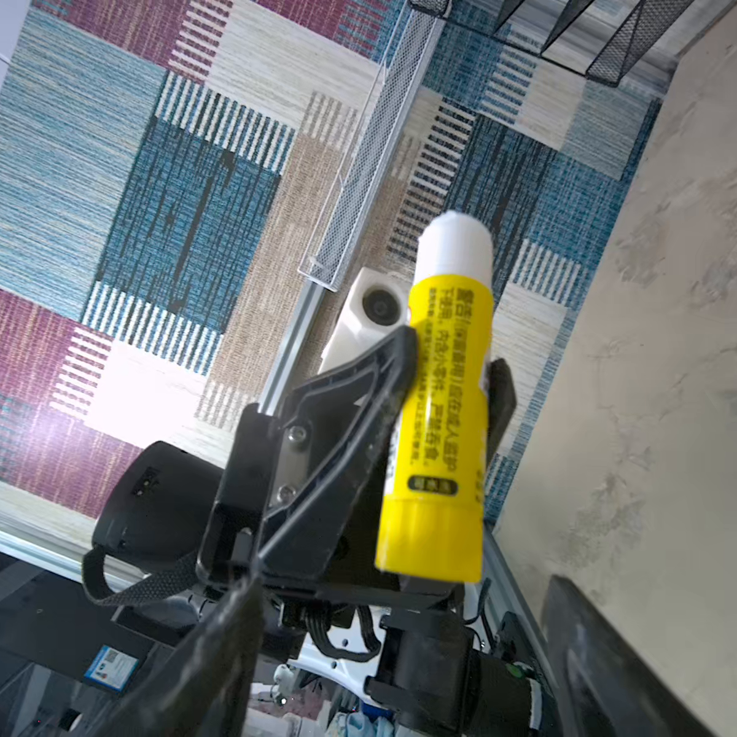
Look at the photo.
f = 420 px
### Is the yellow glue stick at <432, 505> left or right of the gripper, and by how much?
Right 0.3 inches

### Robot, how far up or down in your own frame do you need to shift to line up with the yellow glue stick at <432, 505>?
Up 0.7 inches

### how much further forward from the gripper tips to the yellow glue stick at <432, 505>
Around 0.3 inches

